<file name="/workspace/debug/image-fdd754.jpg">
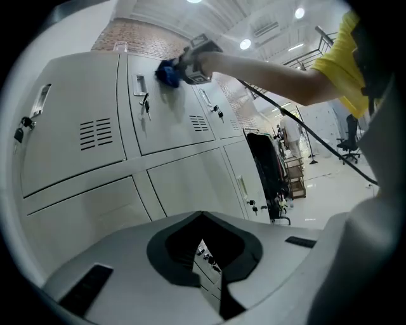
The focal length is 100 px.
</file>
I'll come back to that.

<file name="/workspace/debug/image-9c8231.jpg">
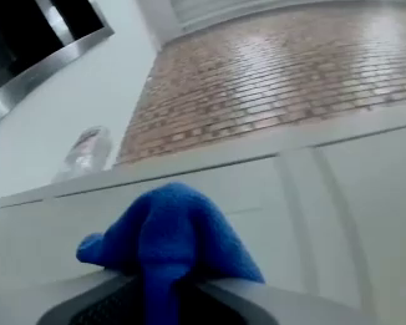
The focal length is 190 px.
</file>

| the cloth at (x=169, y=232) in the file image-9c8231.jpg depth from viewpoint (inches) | 3.5 |
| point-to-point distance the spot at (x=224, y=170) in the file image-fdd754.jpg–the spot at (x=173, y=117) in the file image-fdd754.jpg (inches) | 9.6 |
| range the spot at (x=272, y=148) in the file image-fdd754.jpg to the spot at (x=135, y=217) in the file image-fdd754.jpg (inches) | 58.8 |
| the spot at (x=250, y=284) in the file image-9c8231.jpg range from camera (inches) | 3.1 |
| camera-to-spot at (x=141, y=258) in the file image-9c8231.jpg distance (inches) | 3.4 |
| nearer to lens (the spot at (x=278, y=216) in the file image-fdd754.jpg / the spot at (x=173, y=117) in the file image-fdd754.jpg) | spot at (x=173, y=117) in the file image-fdd754.jpg |
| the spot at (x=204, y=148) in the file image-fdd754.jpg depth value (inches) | 11.8 |
